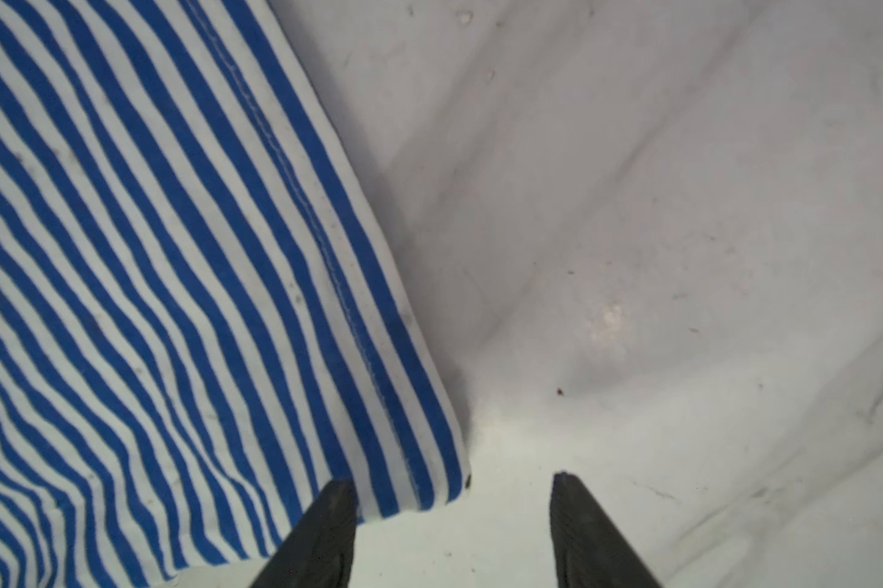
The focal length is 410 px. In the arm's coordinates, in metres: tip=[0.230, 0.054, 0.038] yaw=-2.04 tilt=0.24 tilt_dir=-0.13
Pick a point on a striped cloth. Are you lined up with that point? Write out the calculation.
Striped cloth: pixel (148, 352)
Going straight down, the gripper lands at: (451, 435)
Error right in the picture ≈ -0.087 m
Error up in the picture ≈ 0.021 m
Picture right, in the arm's axes = (cos(yaw), sin(yaw)) = (cos(-2.04), sin(-2.04)) = (-0.452, -0.892)
Picture up, in the arm's axes = (-sin(yaw), cos(yaw)) = (0.892, -0.452)
Move = error right * picture right + error up * picture up = -0.087 * (-0.452, -0.892) + 0.021 * (0.892, -0.452) = (0.058, 0.068) m
New position = tip + move = (0.230, 0.054) + (0.058, 0.068) = (0.288, 0.122) m
Distance to move = sqrt(0.058^2 + 0.068^2) = 0.089 m
Lined up (within 0.02 m)? 0.089 >= 0.02, so no
